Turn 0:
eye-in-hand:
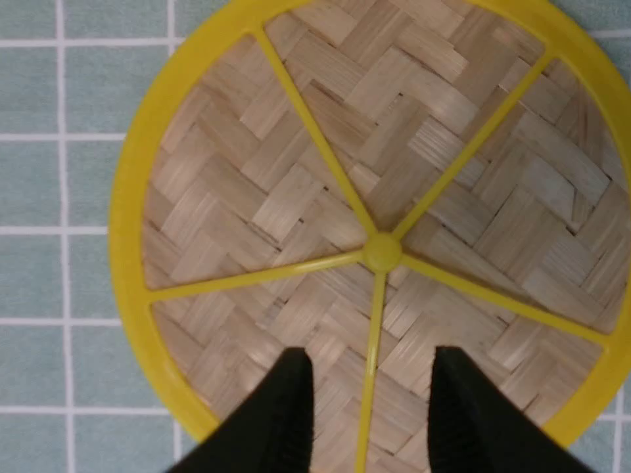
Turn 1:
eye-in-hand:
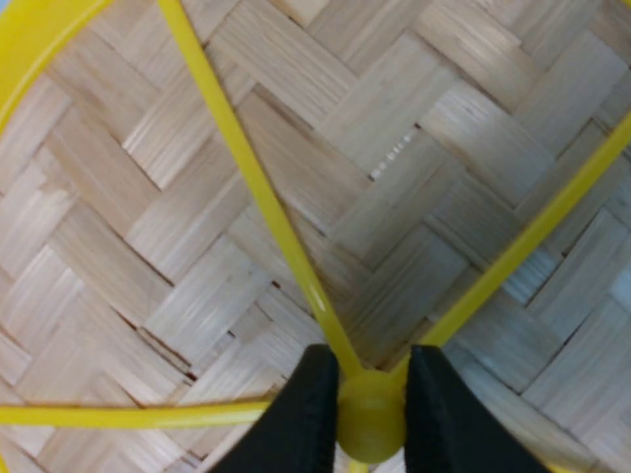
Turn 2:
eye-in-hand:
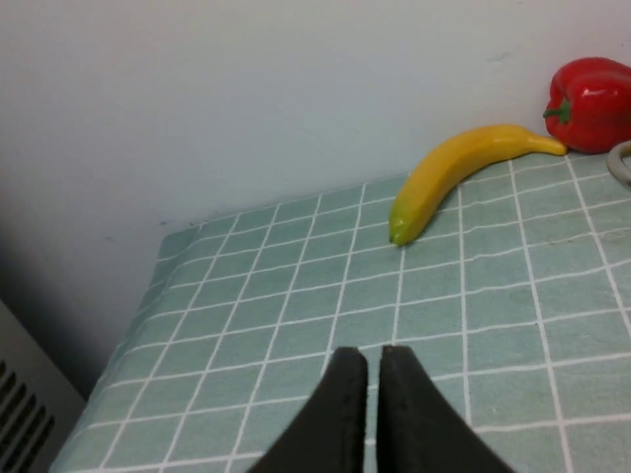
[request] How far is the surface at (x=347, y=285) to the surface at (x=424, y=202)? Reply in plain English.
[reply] About 9.4 centimeters apart.
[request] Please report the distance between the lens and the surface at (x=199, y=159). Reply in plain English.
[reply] It's roughly 62.6 centimeters from the lens.
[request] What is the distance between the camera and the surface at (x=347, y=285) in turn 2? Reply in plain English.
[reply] Somewhere near 45.8 centimeters.
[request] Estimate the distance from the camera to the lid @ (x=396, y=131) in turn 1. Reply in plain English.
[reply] Looks like 12.6 centimeters.
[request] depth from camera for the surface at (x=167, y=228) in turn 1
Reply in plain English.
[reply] The surface at (x=167, y=228) in turn 1 sits about 13.2 centimeters away.
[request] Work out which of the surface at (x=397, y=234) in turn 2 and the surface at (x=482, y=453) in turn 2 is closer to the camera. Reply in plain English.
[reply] The surface at (x=482, y=453) in turn 2 is nearer the lens.
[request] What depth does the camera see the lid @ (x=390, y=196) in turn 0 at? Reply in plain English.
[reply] Looks like 21.4 centimeters.
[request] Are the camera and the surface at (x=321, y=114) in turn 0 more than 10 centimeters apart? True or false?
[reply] True.
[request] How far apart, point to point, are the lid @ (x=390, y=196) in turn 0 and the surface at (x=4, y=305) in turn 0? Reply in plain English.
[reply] The distance is about 17.4 centimeters.
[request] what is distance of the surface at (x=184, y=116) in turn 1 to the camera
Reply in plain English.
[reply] The depth is 13.2 centimeters.
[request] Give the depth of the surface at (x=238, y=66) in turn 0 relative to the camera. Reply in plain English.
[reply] The depth is 22.9 centimeters.
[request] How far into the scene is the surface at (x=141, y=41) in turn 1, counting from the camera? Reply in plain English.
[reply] The depth is 13.2 centimeters.
